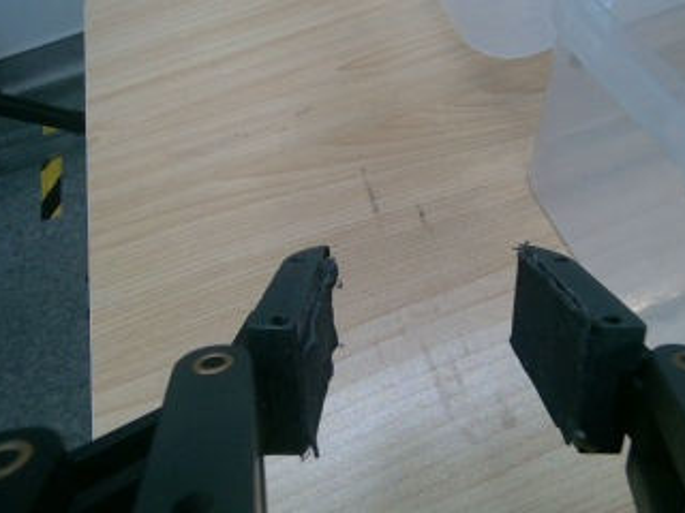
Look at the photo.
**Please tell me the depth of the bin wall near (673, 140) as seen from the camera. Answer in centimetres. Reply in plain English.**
From where the picture was taken, the bin wall near (673, 140) is about 11.4 cm away.

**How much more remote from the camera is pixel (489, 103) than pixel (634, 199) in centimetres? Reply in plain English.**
Compared with pixel (634, 199), pixel (489, 103) is farther from the lens by 9.8 cm.

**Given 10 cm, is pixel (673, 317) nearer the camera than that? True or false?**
False.

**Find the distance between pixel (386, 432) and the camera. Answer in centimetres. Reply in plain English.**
The camera is separated from pixel (386, 432) by 18.5 cm.

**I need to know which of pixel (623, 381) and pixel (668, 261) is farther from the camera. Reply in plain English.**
In this photo, of pixel (623, 381) and pixel (668, 261), the more distant one is pixel (668, 261).

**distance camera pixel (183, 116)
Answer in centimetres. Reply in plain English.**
From the lens, pixel (183, 116) is about 29.1 cm away.

